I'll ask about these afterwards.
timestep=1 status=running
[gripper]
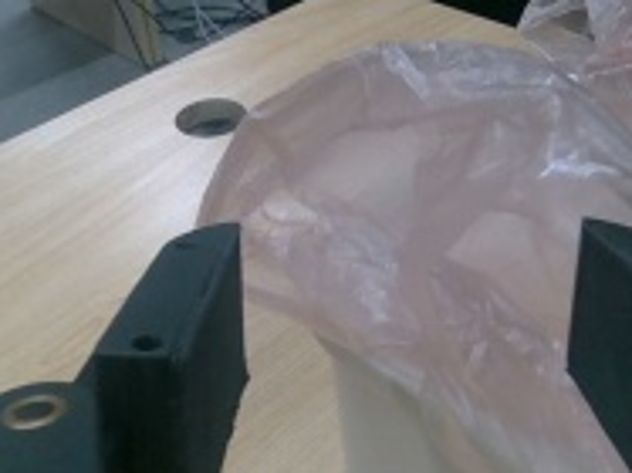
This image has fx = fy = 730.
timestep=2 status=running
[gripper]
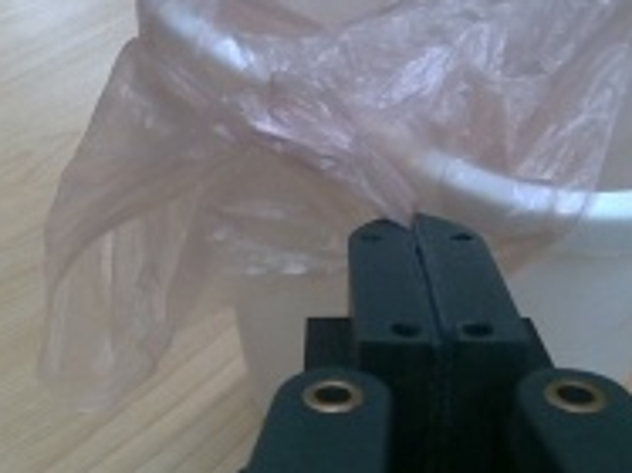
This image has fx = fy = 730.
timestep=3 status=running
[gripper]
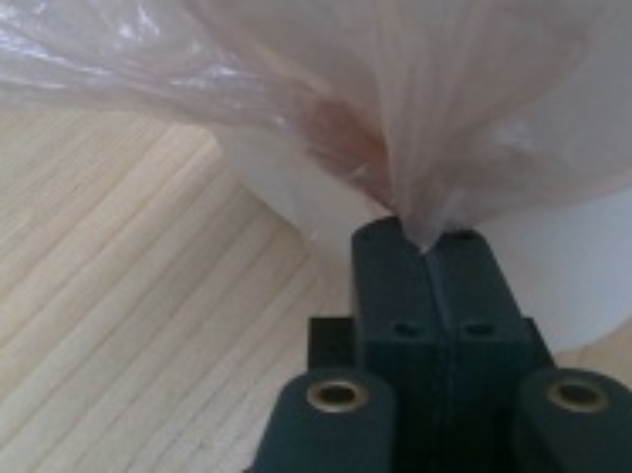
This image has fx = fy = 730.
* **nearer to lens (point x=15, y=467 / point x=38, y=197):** point x=15, y=467
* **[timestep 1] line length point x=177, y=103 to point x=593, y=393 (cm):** 47.0
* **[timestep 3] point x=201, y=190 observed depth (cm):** 18.6
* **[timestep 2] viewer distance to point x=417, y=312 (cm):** 8.3
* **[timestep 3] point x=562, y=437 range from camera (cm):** 6.6
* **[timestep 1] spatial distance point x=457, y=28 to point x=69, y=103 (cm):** 135.1
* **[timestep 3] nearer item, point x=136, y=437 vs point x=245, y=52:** point x=245, y=52
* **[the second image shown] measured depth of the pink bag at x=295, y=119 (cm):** 12.1
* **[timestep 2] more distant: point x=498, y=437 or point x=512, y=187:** point x=512, y=187
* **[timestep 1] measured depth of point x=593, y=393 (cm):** 9.5
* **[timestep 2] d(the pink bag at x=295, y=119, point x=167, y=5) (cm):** 3.6
